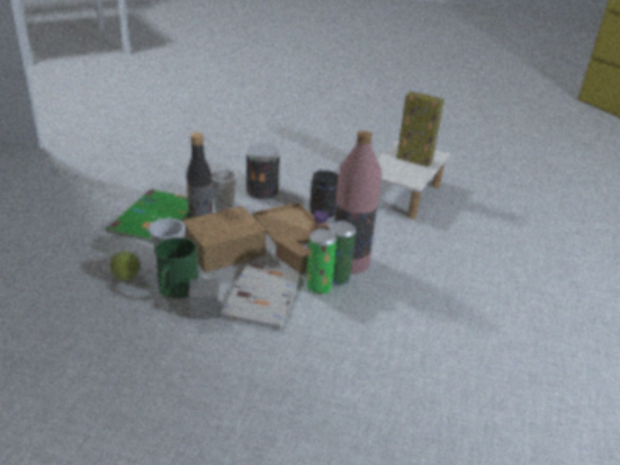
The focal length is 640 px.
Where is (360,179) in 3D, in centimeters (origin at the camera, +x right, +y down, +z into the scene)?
(10.1, -10.5, 127.0)

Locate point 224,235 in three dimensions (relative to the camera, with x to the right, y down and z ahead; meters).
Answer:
(-0.185, 0.007, 1.369)

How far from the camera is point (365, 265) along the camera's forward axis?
1398 millimetres

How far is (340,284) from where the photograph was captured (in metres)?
1.347

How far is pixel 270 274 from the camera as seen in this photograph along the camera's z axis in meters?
1.351

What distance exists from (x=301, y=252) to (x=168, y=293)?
11.71 inches

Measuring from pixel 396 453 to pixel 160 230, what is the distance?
2.265ft

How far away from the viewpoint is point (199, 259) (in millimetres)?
1371

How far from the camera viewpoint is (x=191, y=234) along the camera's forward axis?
137.4 cm

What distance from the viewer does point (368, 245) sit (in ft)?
4.495

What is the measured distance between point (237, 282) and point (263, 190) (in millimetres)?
373

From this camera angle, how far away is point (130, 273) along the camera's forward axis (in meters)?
1.300

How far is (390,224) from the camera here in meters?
1.579

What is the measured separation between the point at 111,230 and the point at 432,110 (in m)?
0.821

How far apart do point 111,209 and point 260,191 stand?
0.374 m

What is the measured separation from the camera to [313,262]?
128.1 cm

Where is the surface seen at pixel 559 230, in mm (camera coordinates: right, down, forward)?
(618, -3, 1599)
